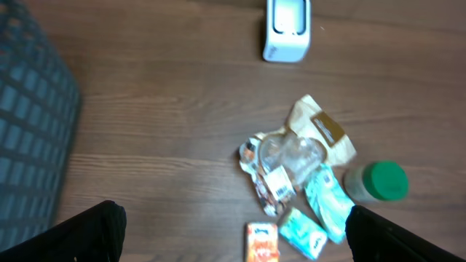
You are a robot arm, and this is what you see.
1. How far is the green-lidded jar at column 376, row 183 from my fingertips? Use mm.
370 mm
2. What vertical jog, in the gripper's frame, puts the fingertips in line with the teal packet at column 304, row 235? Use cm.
Down 25.9 cm
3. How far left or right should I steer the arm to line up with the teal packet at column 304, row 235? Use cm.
Right 12.0 cm
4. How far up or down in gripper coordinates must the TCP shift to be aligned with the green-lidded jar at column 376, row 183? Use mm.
Down 170 mm
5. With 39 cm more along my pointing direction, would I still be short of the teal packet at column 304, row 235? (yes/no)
No
